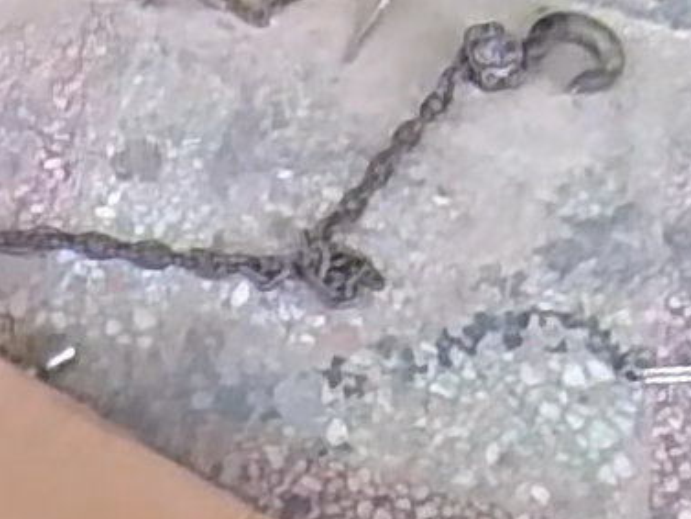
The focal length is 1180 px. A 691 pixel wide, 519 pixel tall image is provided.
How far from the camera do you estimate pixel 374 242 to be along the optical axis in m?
0.824

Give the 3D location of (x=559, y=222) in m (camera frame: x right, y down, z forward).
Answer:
(0.150, -0.027, 0.864)

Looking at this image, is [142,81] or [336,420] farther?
[142,81]

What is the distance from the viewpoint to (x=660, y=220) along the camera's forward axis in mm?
877

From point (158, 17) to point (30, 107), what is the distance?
0.131 metres

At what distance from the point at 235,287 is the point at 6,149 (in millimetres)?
199

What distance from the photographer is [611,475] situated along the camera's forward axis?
2.505ft

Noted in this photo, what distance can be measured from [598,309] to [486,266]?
78 millimetres

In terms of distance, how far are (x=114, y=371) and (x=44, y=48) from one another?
0.923 feet

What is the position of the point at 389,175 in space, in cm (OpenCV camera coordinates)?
(3.0, -6.1, 85.3)

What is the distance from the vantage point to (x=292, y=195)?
838mm

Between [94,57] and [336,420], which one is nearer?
[336,420]

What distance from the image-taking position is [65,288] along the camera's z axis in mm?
770

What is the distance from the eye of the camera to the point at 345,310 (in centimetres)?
79.3

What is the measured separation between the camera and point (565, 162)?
0.889 metres

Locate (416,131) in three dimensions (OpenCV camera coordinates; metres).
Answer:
(0.051, -0.095, 0.877)

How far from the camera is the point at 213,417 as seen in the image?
29.16 inches

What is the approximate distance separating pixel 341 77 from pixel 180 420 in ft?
1.012

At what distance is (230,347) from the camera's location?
30.14 inches

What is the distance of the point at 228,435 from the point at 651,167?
1.259ft

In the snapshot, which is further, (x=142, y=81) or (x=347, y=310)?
(x=142, y=81)
